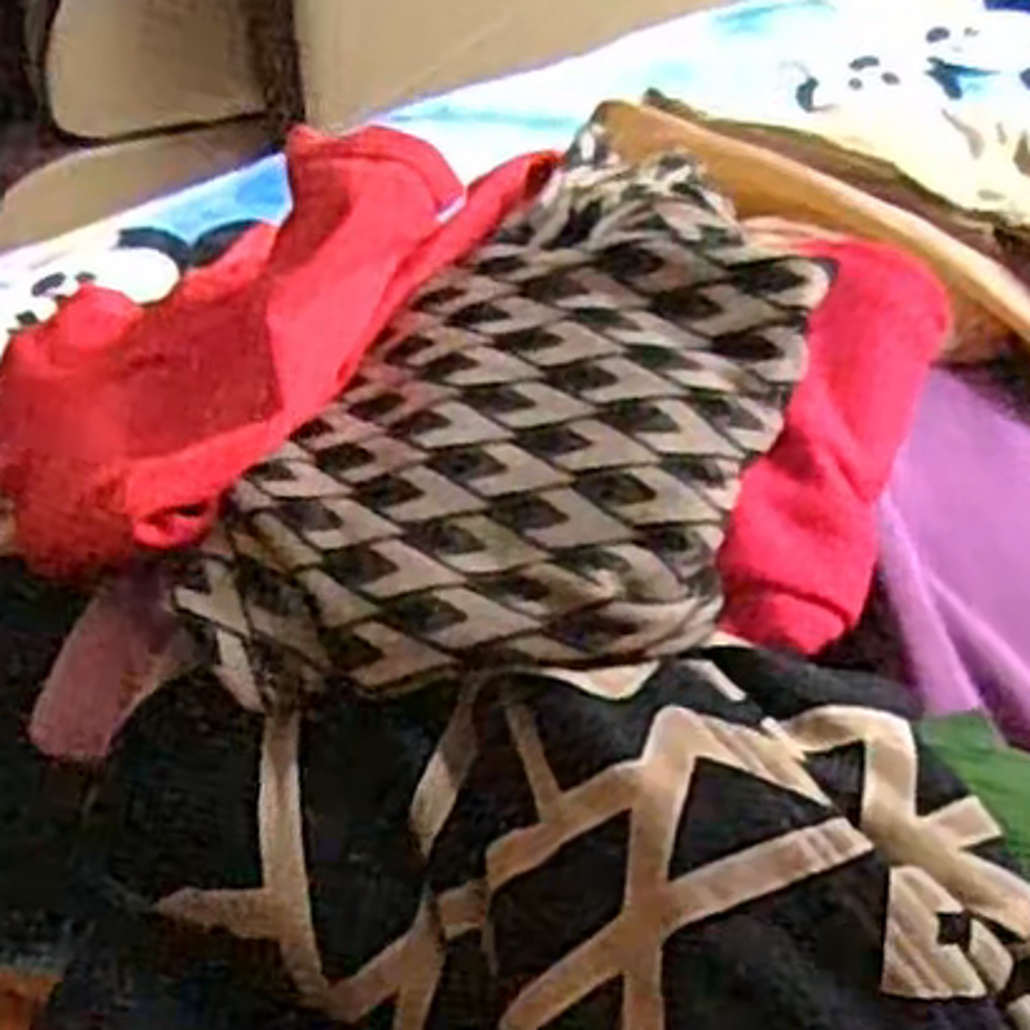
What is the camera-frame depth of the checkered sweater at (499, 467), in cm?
69.0
